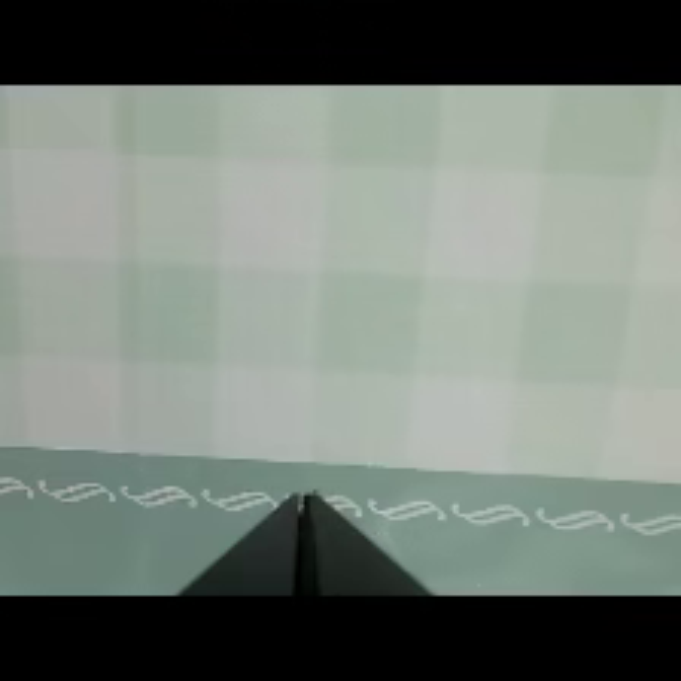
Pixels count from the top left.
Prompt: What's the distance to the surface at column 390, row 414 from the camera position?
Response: Somewhere near 30.6 centimetres.

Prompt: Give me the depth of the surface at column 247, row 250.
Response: 28.8 centimetres from the camera.

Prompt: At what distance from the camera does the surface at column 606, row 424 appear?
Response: 30.4 centimetres from the camera.

